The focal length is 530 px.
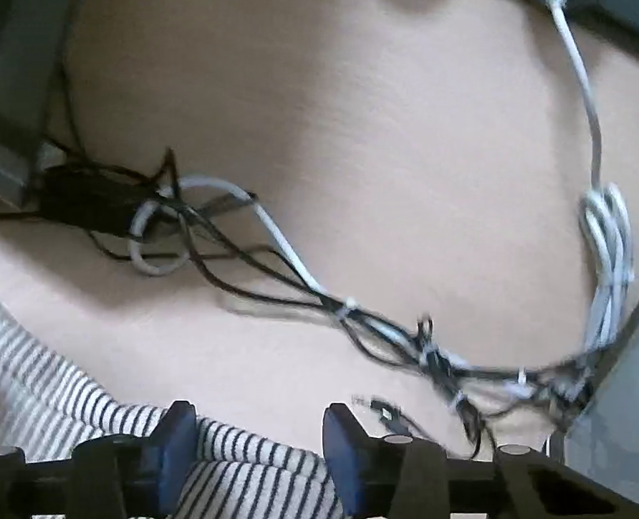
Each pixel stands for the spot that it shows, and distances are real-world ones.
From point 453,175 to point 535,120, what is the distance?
0.250 feet

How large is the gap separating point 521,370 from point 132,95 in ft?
1.359

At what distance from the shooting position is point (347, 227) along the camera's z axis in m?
0.446

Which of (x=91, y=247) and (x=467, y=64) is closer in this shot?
(x=467, y=64)

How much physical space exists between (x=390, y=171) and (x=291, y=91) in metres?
0.101

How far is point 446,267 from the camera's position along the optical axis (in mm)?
427

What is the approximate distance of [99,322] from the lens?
1.246 ft

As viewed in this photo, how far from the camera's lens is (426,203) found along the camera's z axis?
419mm

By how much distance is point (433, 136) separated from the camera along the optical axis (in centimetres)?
40.2

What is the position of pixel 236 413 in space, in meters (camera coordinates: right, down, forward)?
(-0.053, 0.100, 0.349)

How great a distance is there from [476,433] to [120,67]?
1.432 feet

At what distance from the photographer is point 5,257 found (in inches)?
15.96

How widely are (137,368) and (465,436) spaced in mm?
243

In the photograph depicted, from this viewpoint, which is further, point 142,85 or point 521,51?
point 142,85

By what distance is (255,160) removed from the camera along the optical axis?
456 mm

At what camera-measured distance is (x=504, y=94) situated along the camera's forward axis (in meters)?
0.373

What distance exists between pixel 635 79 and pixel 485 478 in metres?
0.353

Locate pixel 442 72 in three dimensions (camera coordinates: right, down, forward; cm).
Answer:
(9.2, -13.7, 38.5)

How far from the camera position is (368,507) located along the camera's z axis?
98mm

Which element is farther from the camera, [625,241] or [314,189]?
[314,189]

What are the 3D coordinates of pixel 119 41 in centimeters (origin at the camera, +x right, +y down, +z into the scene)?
(-17.9, -20.4, 45.8)
